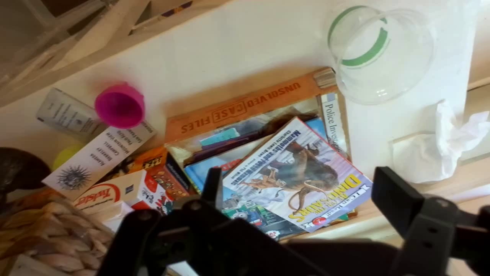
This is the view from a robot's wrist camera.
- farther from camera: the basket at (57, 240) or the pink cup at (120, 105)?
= pink cup
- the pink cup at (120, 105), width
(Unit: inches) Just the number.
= 2.4
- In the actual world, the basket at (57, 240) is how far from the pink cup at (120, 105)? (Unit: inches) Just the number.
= 7.0
